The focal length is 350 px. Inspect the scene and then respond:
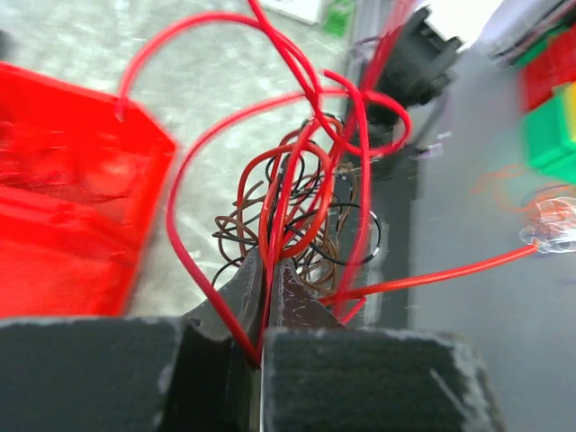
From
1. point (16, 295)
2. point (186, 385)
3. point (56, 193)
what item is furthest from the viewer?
point (56, 193)

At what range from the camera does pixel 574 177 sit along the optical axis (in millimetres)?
567

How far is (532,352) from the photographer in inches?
17.26

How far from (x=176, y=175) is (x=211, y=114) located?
96 millimetres

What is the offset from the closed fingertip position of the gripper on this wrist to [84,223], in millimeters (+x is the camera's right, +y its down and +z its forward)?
(-150, -14, 120)

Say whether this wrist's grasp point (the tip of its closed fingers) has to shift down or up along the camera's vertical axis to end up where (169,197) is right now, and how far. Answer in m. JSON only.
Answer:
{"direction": "up", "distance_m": 0.040}

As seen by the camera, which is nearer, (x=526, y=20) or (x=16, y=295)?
(x=16, y=295)

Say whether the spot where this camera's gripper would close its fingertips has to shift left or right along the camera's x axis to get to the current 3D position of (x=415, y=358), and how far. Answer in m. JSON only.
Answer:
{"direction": "right", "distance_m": 0.018}

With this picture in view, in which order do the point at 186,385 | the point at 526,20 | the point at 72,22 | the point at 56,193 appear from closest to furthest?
the point at 186,385 < the point at 56,193 < the point at 72,22 < the point at 526,20

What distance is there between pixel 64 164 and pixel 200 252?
6.48 inches

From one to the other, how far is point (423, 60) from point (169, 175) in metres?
0.299

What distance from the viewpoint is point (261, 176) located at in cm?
42.0

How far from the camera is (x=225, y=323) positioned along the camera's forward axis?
7.5cm

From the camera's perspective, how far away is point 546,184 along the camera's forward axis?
564 millimetres

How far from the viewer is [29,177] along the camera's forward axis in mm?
340

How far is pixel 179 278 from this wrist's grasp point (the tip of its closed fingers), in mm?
229

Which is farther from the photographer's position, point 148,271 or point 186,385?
point 148,271

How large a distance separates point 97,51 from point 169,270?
0.933 feet

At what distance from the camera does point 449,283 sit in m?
0.439

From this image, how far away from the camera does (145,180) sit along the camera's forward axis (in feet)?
1.087

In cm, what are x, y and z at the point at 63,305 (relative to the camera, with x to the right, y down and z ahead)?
(-19.9, 7.8, 31.0)

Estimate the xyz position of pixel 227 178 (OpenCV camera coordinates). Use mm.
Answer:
(-69, -46, 407)

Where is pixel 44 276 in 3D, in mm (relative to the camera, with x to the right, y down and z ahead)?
(-218, 53, 314)

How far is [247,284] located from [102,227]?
227mm

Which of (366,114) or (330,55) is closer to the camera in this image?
(366,114)

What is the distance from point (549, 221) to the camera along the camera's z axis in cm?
53.2

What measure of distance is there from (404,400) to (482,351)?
47.1 centimetres
